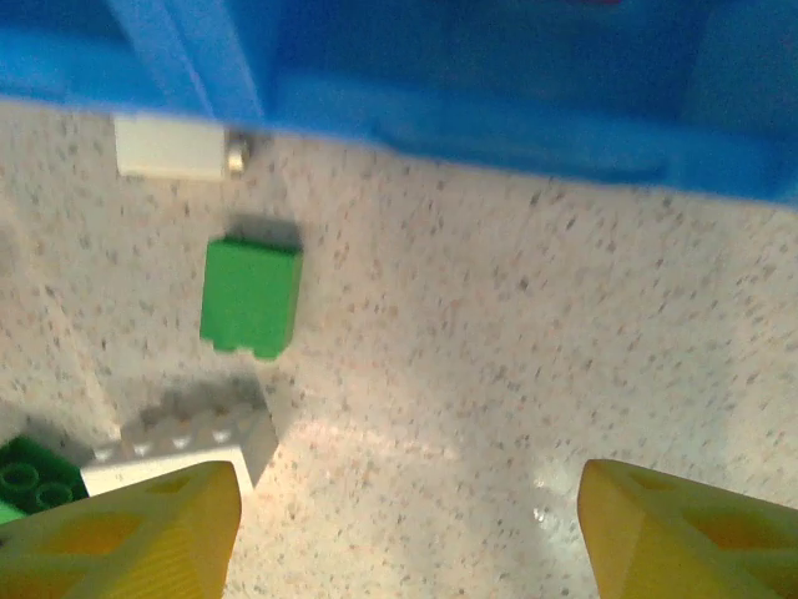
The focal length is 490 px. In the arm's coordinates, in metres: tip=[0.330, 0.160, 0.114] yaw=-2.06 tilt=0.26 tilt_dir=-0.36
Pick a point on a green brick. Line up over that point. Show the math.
Green brick: at (251, 297)
Going straight down, the gripper lands at: (415, 340)
Gap right in the picture ≈ -0.060 m
Gap up in the picture ≈ 0.021 m
Picture right, in the arm's axes = (cos(yaw), sin(yaw)) = (cos(-2.06), sin(-2.06)) = (-0.470, -0.883)
Picture up, in the arm's axes = (-sin(yaw), cos(yaw)) = (0.883, -0.470)
Move = gap right * picture right + gap up * picture up = -0.060 * (-0.470, -0.883) + 0.021 * (0.883, -0.470) = (0.047, 0.043) m
New position = tip + move = (0.330, 0.160) + (0.047, 0.043) = (0.377, 0.203) m
Length of the move = sqrt(0.047^2 + 0.043^2) = 0.064 m
Lined up before the move (within 0.02 m)? 0.064 >= 0.02, so no
